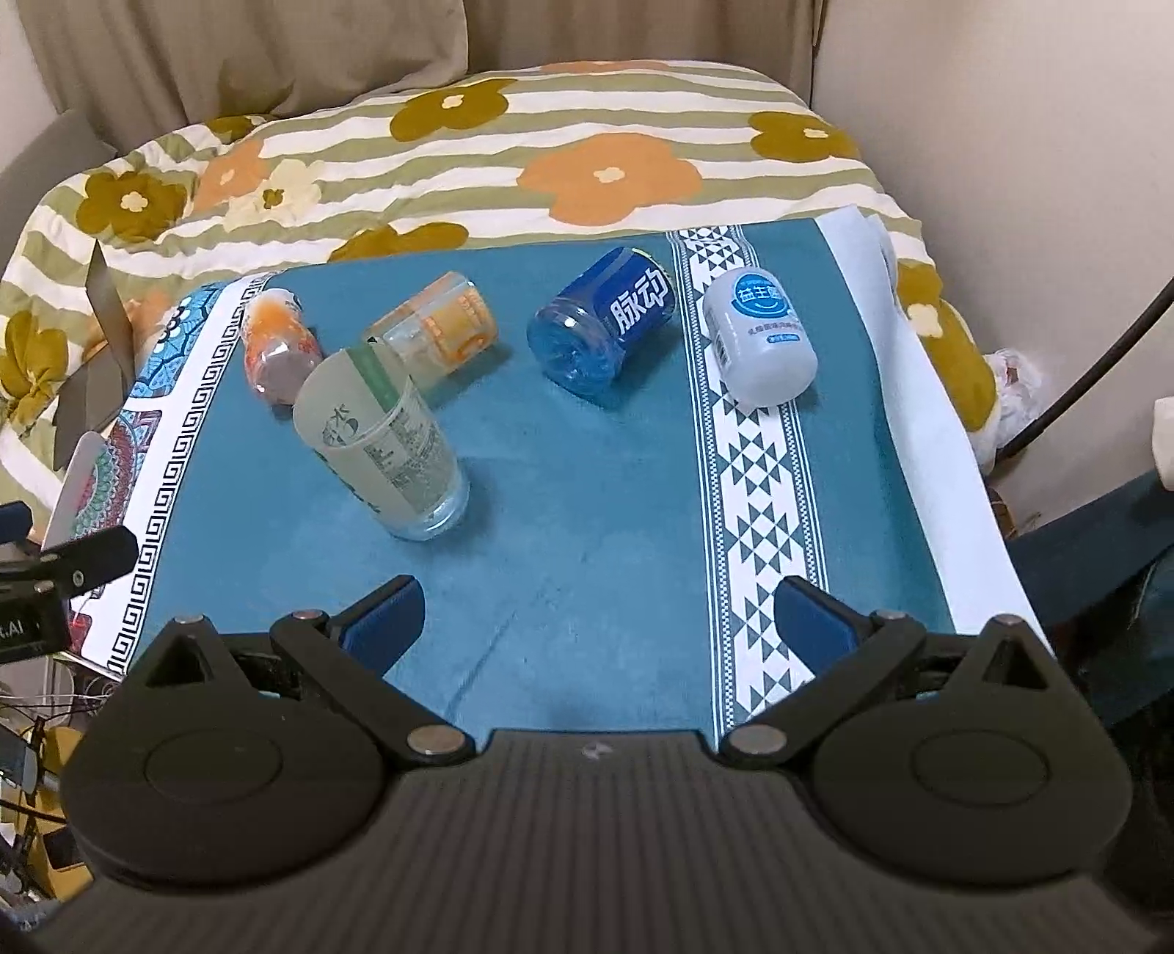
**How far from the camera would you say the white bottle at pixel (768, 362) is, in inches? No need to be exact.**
Roughly 12 in.

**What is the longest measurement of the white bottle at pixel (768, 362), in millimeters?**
Roughly 92 mm.

